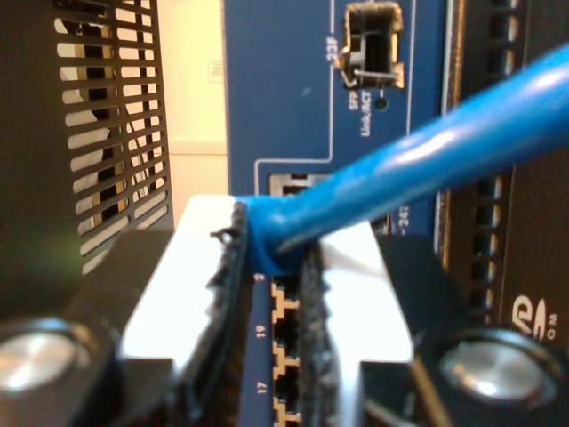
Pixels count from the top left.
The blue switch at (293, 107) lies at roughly 12 cm from the camera.
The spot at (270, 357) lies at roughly 15 cm from the camera.
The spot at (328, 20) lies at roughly 12 cm from the camera.
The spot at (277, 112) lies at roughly 12 cm from the camera.
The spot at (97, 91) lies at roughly 39 cm from the camera.
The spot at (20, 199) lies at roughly 31 cm from the camera.
